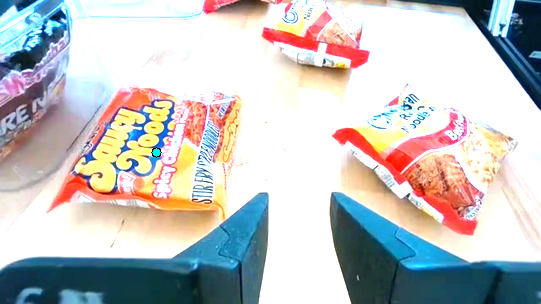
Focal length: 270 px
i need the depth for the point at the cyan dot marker around 19.2 cm
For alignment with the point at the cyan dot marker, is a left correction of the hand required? yes
